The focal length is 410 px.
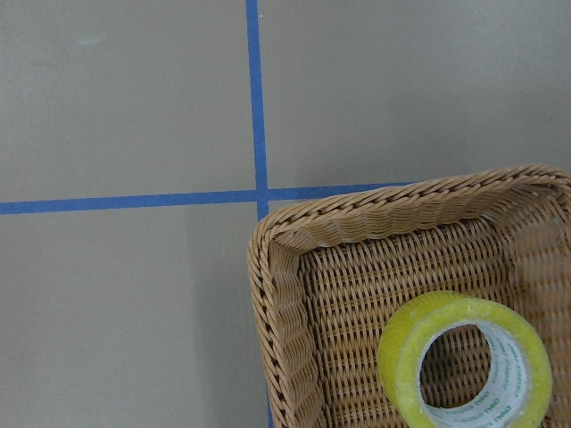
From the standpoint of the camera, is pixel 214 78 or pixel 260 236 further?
pixel 214 78

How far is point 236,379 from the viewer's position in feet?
1.118

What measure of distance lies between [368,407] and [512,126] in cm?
27.3

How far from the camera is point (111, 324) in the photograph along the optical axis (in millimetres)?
343

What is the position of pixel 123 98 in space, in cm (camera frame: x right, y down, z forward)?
(-14.1, -10.2, 36.0)

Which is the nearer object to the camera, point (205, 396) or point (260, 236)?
point (260, 236)

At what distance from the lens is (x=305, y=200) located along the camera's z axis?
358 mm

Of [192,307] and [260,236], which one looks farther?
[192,307]

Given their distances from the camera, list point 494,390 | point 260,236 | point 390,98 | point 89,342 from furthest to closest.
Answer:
point 390,98 → point 89,342 → point 494,390 → point 260,236

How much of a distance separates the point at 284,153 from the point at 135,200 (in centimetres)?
13.3

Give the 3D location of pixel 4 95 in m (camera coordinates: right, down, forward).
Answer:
(-0.244, -0.104, 0.357)

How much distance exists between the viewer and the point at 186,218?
35.2 centimetres

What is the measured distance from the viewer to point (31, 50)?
360mm

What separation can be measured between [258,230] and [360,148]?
133 millimetres

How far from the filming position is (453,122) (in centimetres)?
36.8

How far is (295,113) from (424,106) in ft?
0.376

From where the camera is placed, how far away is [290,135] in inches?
14.24

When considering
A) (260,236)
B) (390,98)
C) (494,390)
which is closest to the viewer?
(260,236)

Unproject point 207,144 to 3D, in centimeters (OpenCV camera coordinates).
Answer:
(-6.8, -6.2, 35.9)

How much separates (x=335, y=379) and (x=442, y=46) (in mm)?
304

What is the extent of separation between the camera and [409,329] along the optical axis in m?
0.294

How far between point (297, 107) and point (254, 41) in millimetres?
70

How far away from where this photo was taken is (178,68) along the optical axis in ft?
1.191
